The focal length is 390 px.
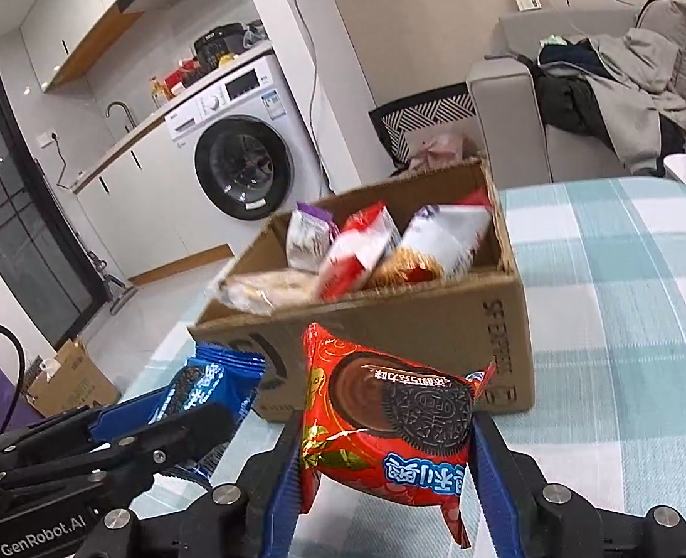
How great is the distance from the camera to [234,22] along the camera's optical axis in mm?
1697

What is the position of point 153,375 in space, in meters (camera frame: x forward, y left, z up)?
(0.460, 0.258, -0.120)

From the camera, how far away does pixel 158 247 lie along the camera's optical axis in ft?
7.810

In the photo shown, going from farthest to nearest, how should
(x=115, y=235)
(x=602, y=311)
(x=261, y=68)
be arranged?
1. (x=115, y=235)
2. (x=261, y=68)
3. (x=602, y=311)

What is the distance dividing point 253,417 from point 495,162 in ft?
3.926

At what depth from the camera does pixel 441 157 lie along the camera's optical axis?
1877 mm

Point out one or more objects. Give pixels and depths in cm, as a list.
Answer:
- box (434,326): 19.3 cm
- red Oreo packet (390,425): 10.2 cm
- blue packet (212,380): 17.0 cm

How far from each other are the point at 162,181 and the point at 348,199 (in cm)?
204.5

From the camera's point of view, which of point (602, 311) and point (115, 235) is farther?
point (115, 235)

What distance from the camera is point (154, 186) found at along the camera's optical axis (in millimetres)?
2064

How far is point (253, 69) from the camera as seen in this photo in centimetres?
145.5

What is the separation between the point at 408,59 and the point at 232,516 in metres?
2.110

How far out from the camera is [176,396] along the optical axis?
165 mm

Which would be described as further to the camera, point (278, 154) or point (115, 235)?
point (115, 235)

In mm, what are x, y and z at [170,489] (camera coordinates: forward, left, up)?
(288, 165, -183)

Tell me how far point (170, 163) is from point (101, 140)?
1306 mm

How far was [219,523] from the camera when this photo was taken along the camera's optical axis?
0.064 metres

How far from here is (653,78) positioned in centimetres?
88.3
